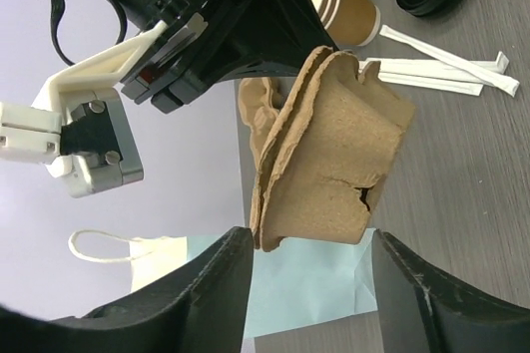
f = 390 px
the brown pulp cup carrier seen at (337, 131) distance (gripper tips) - 0.05 m
